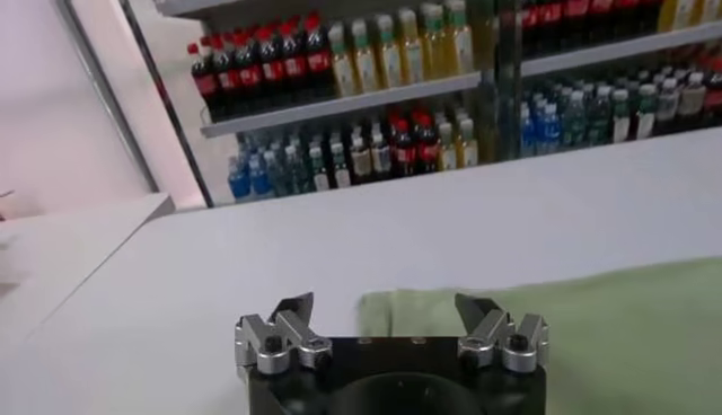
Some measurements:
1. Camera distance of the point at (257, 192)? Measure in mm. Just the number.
1248
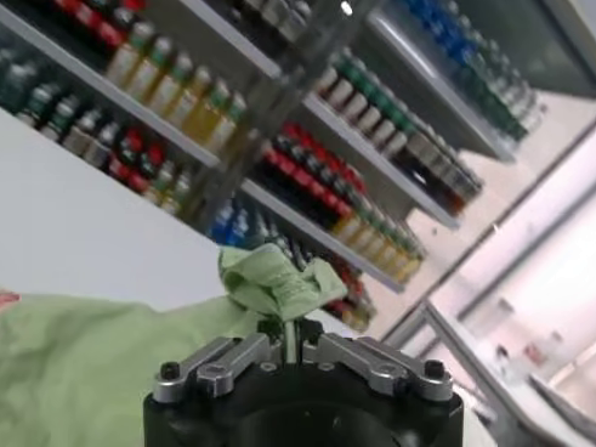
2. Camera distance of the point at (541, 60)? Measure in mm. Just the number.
1561
